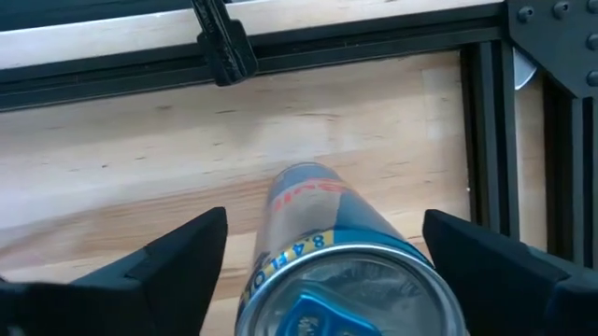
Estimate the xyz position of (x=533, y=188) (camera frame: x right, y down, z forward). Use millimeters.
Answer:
(156, 14, 205)

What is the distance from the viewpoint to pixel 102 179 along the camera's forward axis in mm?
187

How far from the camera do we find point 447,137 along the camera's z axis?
0.646 feet

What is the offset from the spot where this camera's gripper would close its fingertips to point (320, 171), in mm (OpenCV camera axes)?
(-2, -16, 58)

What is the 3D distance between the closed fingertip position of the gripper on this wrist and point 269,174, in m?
0.09

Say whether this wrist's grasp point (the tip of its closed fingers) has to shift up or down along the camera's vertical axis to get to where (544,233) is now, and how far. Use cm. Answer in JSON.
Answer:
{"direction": "down", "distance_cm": 2.8}

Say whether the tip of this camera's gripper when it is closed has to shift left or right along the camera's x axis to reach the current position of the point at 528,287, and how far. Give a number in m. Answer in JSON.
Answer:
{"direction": "right", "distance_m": 0.037}

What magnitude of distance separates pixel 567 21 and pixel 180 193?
9.75 inches

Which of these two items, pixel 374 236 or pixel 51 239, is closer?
pixel 374 236

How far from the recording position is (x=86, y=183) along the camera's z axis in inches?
7.34

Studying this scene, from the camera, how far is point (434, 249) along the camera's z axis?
0.327 feet

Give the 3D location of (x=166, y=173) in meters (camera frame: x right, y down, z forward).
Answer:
(-0.086, 0.004, 0.189)

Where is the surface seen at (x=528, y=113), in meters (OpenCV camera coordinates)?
(0.146, -0.035, 0.197)

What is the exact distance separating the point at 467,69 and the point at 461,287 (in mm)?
150

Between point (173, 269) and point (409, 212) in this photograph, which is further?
point (409, 212)

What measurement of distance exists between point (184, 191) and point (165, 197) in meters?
0.01

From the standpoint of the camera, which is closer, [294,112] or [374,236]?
[374,236]

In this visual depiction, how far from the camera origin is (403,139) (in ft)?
0.64

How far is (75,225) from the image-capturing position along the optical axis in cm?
19.0

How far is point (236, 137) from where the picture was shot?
188 mm

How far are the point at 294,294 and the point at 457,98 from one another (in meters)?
0.18

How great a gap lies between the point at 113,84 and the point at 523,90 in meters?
0.25

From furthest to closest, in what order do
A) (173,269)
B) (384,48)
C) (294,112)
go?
(294,112) > (384,48) > (173,269)

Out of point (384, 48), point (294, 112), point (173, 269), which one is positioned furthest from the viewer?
point (294, 112)

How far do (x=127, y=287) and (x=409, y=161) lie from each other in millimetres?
177

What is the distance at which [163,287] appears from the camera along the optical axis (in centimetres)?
6.5

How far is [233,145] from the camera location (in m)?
0.19
